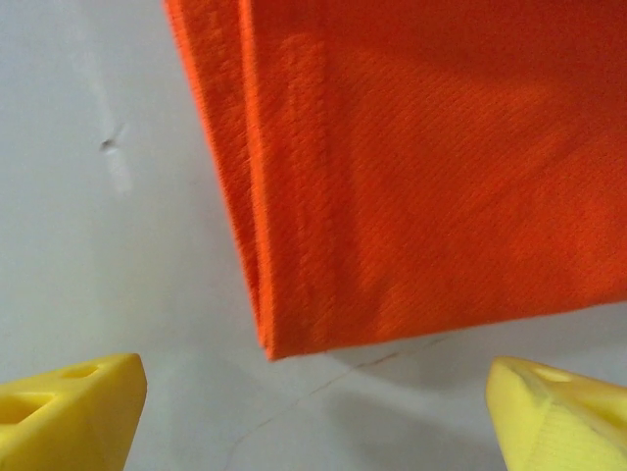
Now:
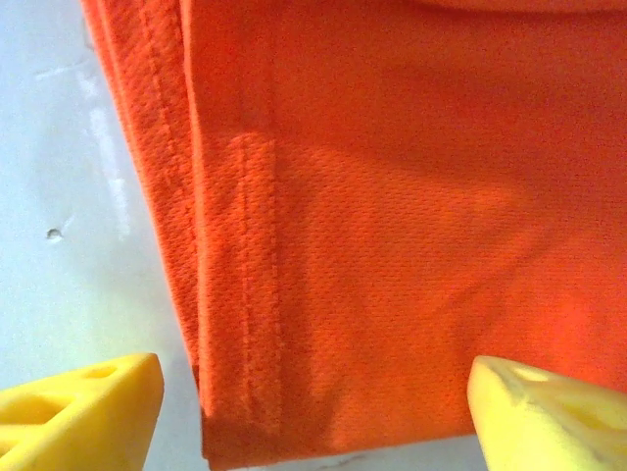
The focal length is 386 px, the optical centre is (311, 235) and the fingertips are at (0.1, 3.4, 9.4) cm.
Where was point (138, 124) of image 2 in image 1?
[190, 28]
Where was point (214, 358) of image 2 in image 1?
[272, 252]
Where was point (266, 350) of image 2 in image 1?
[318, 243]
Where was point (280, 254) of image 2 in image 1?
[329, 155]
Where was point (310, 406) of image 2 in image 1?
[359, 295]
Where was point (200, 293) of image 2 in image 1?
[254, 195]
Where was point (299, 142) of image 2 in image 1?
[346, 43]
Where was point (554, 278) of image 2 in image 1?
[579, 178]
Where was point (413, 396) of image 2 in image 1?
[452, 290]
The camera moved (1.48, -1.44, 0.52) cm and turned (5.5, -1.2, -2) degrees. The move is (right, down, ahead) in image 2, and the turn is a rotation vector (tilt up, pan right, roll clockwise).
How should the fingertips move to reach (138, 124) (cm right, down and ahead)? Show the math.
In image 1: (190, 28)
Lens distortion: small
Corrected for the turn = (190, 28) rotated by (-5.5, 1.2, 2) degrees = (210, 71)
Disparity in x = 210 − 138 = 72 px
Pixels from centre = 210 − 311 = -101 px
Depth = (focal length × move right − pixels from centre × move ahead) ÷ disparity = (386 × 1.48 − (-101) × 0.52) ÷ 72 = (571.28 − (-52.52)) ÷ 72 = 623.8 ÷ 72 = 8.7 cm
Right of the camera = (x − centre x) × depth ÷ focal length = (138 − 311) × 8.7 ÷ 386 = -3.9 cm
Down from the camera = (y − centre y) × depth ÷ focal length = (124 − 235) × 8.7 ÷ 386 = -2.5 cm
Offset = (right, down, depth) − fingertips = (-3.9, -2.5, 8.7) − (0.1, 3.4, 9.4) = (-4.0, -5.9, -0.7) cm
Would closing now pinch that exact spot? no
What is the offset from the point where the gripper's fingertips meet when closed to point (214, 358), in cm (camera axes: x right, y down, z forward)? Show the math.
In image 1: (272, 252)
Lens distortion: small
Corrected for the turn = (272, 252) rotated by (-5.5, 1.2, 2) degrees = (279, 288)
Disparity in y = 288 − 358 = -70 px
Pixels from centre = 288 − 235 = 53 px
Depth = (focal length × move down − pixels from centre × move ahead) ÷ disparity = (386 × (-1.44) − 53 × 0.52) ÷ (-70) = (-555.84 − 27.56) ÷ (-70) = -583.4 ÷ (-70) = 8.3 cm
Right of the camera = (x − centre x) × depth ÷ focal length = (214 − 311) × 8.3 ÷ 386 = -2.1 cm
Down from the camera = (y − centre y) × depth ÷ focal length = (358 − 235) × 8.3 ÷ 386 = 2.6 cm
Offset = (right, down, depth) − fingertips = (-2.1, 2.6, 8.3) − (0.1, 3.4, 9.4) = (-2.2, -0.8, -1.1) cm
Would closing now pinch that exact spot? maybe
